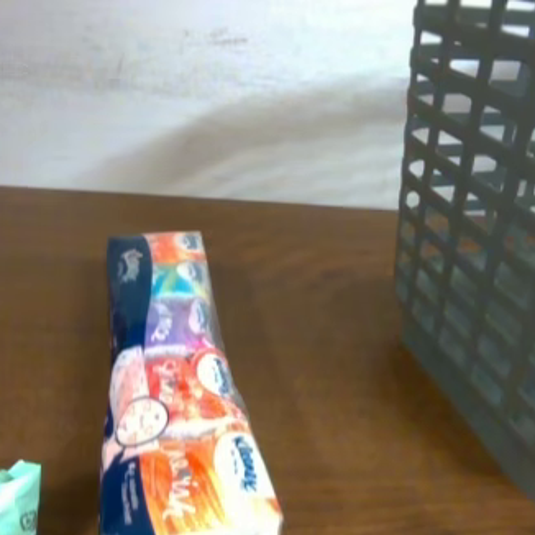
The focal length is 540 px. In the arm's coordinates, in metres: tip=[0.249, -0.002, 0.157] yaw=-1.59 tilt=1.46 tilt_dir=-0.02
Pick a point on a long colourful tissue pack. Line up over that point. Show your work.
Long colourful tissue pack: at (189, 507)
Spot straight below the gripper: below the image
Gap right in the image: about -0.032 m
Gap up in the image: about 0.077 m
Image right, in the arm's axes = (cos(yaw), sin(yaw)) = (cos(-1.59), sin(-1.59)) = (-0.019, -1.000)
Image up, in the arm's axes = (-sin(yaw), cos(yaw)) = (1.000, -0.019)
Move = gap right * image right + gap up * image up = -0.032 * (-0.019, -1.000) + 0.077 * (1.000, -0.019) = (0.078, 0.031) m
Goal = tip + move = (0.249, -0.002) + (0.078, 0.031) = (0.327, 0.029) m
Distance to move = sqrt(0.078^2 + 0.031^2) = 0.084 m
Lined up already (within 0.02 m)? 0.084 >= 0.02, so no
